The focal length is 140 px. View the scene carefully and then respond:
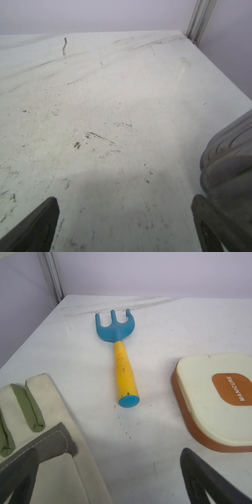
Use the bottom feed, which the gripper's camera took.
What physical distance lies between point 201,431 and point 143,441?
0.184ft

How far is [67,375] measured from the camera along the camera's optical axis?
20.9cm

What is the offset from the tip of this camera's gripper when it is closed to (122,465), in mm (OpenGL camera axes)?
(6, -30, -45)

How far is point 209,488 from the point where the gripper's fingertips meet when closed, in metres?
0.055

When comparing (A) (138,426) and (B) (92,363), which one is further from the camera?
(B) (92,363)

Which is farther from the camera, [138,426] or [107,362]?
[107,362]

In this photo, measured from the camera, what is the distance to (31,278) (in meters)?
0.313

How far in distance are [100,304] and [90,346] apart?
0.543 feet

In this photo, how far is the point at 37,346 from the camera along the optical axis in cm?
25.4

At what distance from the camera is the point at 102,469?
137 mm

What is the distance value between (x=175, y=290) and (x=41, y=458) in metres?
0.432

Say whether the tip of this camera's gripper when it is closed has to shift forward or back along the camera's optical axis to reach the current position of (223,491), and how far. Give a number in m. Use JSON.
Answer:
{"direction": "back", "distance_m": 0.028}

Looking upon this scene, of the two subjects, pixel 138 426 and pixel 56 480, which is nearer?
pixel 56 480

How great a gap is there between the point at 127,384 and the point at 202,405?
79 millimetres

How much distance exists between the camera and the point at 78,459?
0.437ft

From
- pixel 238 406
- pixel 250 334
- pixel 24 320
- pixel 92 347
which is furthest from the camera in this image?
pixel 24 320

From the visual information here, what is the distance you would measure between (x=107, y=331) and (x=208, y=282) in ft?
0.952

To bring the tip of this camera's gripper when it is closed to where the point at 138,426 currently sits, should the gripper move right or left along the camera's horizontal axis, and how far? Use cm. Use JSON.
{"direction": "right", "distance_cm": 2.4}

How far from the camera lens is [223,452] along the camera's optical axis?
0.491ft

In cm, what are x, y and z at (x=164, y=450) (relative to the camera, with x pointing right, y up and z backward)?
(3.8, -6.9, -15.0)

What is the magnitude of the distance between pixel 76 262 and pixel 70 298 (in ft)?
0.278

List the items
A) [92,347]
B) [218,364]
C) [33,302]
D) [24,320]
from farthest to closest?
[33,302]
[24,320]
[92,347]
[218,364]

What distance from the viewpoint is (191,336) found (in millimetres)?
269

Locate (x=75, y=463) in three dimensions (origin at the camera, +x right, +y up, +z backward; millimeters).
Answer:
(-48, -76, -131)

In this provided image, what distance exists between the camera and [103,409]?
6.94 inches

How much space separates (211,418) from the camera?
143 millimetres

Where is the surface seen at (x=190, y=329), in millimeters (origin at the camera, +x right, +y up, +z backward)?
(120, 86, -282)
